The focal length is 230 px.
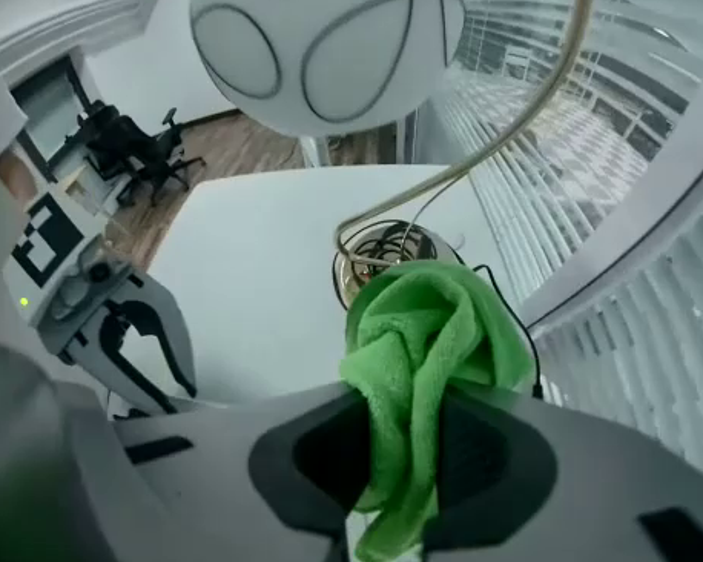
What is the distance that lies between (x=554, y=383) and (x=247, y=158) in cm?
269.9

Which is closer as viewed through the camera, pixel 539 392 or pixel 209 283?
pixel 539 392

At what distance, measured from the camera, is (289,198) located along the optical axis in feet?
1.313

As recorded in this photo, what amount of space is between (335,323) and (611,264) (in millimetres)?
277

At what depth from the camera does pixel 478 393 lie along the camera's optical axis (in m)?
0.074

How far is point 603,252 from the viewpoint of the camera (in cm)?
11.1

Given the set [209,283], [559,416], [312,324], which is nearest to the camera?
[559,416]

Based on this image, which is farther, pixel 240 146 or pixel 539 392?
pixel 240 146

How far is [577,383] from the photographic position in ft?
0.553

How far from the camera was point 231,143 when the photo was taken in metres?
2.408

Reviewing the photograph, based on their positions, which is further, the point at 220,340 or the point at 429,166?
the point at 429,166

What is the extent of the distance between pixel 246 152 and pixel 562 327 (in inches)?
110.40

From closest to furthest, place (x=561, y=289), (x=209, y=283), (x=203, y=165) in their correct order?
(x=561, y=289) < (x=209, y=283) < (x=203, y=165)

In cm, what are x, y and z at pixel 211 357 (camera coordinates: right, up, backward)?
(-17.7, -9.4, -27.6)

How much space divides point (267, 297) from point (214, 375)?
0.382 ft

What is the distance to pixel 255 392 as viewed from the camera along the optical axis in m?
0.248

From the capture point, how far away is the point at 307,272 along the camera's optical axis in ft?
1.039

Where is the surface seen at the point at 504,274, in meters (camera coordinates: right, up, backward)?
(0.207, 0.007, -0.272)

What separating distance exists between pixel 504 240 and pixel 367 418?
0.327 m

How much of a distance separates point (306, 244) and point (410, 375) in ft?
0.924

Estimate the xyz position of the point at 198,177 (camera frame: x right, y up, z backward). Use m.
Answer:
(-1.627, 1.017, -2.161)

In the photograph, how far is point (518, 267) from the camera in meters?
0.258

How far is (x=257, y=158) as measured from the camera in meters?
2.115
